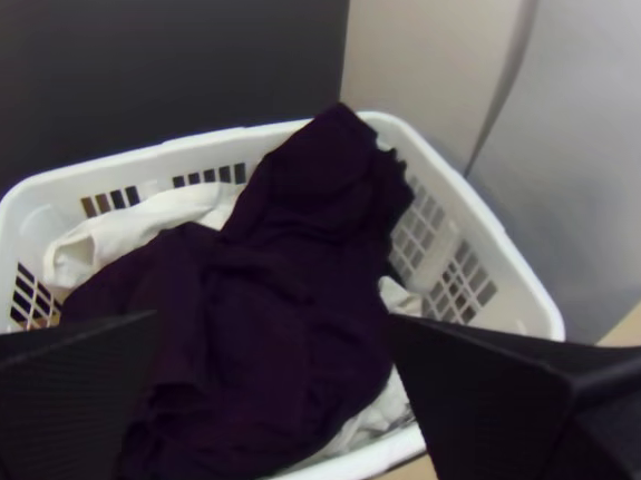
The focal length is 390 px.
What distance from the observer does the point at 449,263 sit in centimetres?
47.0

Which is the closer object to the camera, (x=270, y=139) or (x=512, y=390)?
(x=512, y=390)

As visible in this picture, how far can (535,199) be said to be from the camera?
0.571 meters

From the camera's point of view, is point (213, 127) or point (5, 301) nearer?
point (5, 301)

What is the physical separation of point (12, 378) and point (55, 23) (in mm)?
931

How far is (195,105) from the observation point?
95.1cm

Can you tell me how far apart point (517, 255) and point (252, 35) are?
0.832 metres

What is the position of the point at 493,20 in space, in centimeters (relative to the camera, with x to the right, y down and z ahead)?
(30.9, -36.7, 53.4)

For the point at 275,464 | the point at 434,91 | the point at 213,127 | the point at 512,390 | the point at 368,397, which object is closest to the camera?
the point at 512,390

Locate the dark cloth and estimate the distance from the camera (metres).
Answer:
[279, 331], 0.306 metres

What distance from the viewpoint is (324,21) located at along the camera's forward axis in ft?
3.065

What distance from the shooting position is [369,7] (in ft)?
2.797

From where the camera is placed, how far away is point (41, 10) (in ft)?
1.857

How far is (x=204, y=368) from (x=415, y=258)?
0.351m

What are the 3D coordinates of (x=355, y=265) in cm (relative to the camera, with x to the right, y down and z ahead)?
(4.8, 3.5, 53.0)

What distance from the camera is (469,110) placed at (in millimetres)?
669

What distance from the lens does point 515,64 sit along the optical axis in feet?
1.743

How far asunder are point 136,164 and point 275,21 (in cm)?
66.4
